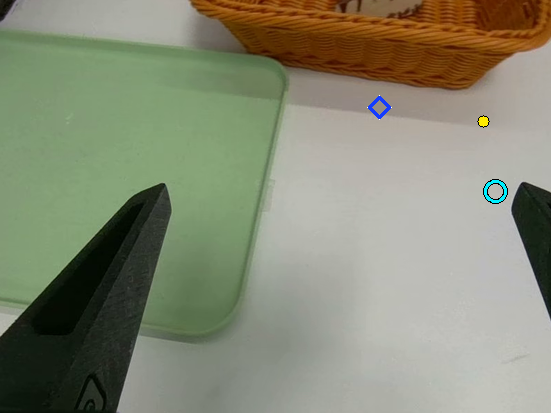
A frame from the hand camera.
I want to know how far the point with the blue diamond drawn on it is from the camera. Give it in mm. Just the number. 414
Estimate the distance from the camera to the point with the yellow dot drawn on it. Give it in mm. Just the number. 400
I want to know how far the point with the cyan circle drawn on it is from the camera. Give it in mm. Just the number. 366
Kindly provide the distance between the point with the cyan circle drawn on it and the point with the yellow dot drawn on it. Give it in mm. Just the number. 75
